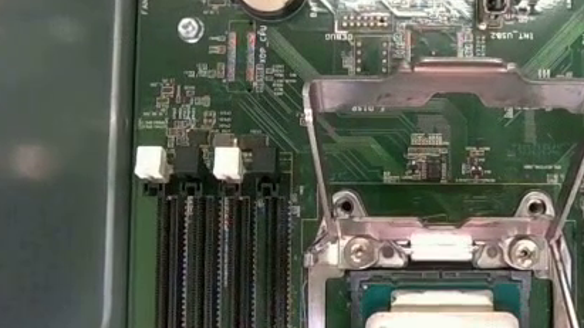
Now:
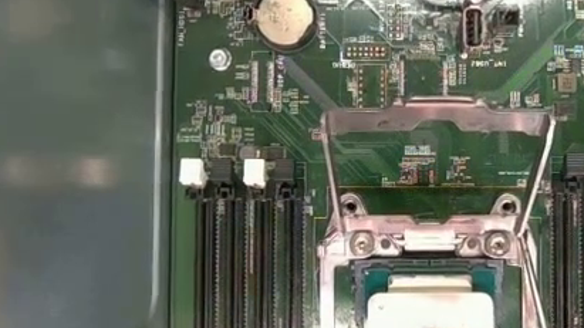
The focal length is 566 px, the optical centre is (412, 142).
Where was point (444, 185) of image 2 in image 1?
[458, 181]
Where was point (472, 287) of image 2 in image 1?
[493, 305]
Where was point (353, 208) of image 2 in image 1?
[348, 208]
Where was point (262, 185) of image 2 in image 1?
[237, 179]
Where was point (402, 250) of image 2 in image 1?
[408, 260]
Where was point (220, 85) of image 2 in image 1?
[191, 61]
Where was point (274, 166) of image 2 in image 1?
[253, 157]
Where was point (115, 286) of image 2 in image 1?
[48, 303]
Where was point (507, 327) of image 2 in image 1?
out of view
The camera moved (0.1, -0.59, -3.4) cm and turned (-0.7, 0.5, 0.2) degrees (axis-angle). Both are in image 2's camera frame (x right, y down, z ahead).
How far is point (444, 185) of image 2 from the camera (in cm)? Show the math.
Same point in image 1: (458, 181)
Lens distortion: small
With the camera's turn undone = (458, 181) rotated by (0.7, -0.5, -0.2) degrees = (453, 174)
Disparity in y = 174 - 185 = -11 px
Pixels from centre = 174 - 142 = 32 px
Depth = (focal length · move down - pixels from centre · move ahead) / disparity = (566 · (-0.59) - 32 · (-3.4)) / (-11) = (-333.94 - (-108.8)) / (-11) = -225.14 / (-11) = 20.5 cm
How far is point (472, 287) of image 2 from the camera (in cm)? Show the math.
Same point in image 1: (493, 305)
Lens distortion: small
With the camera's turn undone = (493, 305) rotated by (0.7, -0.5, -0.2) degrees = (488, 297)
Disparity in x = 488 - 472 = 16 px
Pixels from centre = 488 - 412 = 76 px
Depth = (focal length · move right - pixels from centre · move ahead) / disparity = (566 · 0.1 - 76 · (-3.4)) / 16 = (56.6 - (-258.4)) / 16 = 315 / 16 = 19.7 cm
